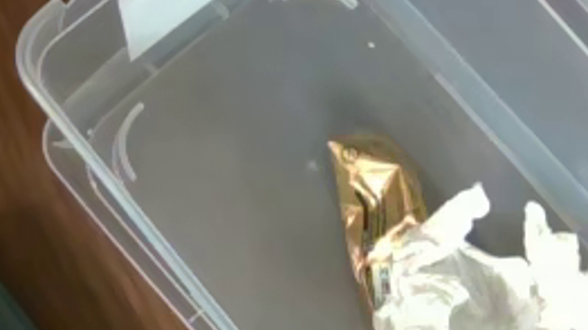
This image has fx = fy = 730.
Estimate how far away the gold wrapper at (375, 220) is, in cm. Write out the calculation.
Actual span ≈ 3.9 cm
Edges: (343, 227), (425, 211)
Apparent span = √((425 - 343)² + (227 - 211)²) = 84 px
Distance from the camera = focal length · actual span / apparent span = 730 · 3.9 / 84 = 33.9 cm
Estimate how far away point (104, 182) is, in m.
0.258
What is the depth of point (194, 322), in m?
0.350
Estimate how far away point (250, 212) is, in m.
0.359
